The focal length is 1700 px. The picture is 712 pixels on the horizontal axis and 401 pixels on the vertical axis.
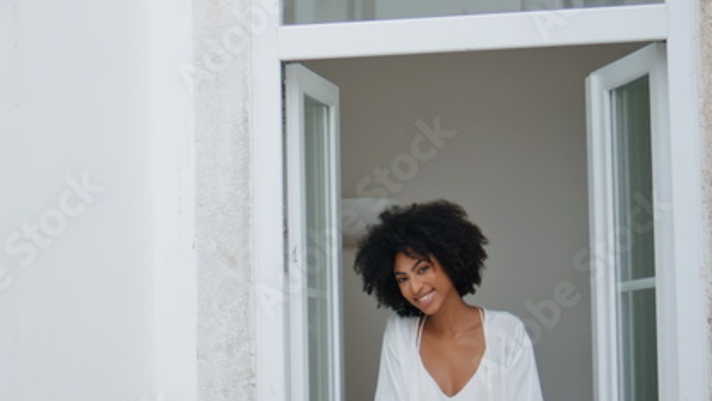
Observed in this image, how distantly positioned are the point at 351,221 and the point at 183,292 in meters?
1.97

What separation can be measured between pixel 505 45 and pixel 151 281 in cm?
105

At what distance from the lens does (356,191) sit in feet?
21.7

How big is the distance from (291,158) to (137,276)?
53 cm

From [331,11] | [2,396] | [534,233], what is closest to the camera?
[2,396]

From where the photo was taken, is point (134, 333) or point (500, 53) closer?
point (134, 333)

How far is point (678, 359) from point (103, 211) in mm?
1394

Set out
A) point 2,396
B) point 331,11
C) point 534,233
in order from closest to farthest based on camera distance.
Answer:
point 2,396 → point 331,11 → point 534,233

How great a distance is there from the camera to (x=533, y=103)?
6.50 metres

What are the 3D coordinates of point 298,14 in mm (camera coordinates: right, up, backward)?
(-144, 467, -4268)

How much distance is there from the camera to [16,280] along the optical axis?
3.65 meters

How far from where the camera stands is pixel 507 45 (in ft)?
13.9

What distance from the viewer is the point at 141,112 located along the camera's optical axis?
419cm

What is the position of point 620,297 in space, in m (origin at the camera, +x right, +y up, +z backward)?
(0.66, -0.24, -4.37)

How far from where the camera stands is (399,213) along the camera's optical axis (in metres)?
5.17

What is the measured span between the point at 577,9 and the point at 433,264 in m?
0.93

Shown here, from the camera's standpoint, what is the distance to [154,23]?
425 cm

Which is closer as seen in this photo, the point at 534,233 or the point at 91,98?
the point at 91,98

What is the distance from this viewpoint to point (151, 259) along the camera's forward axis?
4.21 meters

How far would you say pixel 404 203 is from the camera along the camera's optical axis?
658cm

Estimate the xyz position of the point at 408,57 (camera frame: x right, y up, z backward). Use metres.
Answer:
(0.20, 0.55, -6.62)

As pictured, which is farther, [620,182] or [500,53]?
[500,53]

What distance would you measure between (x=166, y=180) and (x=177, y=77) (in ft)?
0.85
